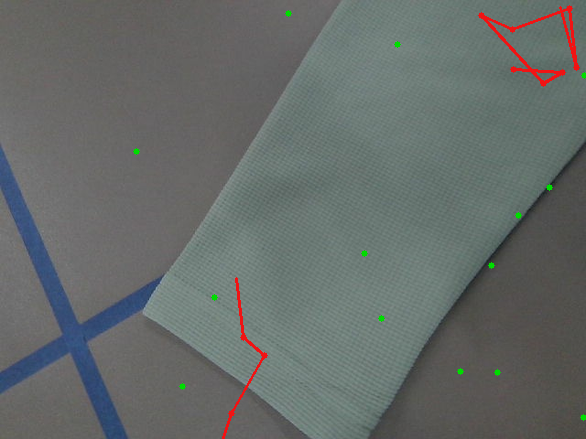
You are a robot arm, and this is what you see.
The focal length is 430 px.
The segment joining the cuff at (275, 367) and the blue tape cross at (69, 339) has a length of 108 mm.
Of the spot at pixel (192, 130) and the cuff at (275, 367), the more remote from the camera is the spot at pixel (192, 130).
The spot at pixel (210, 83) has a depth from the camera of 233 mm.
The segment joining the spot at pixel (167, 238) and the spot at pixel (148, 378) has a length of 70 mm.
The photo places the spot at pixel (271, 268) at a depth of 208 mm.
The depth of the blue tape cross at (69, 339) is 217 mm.
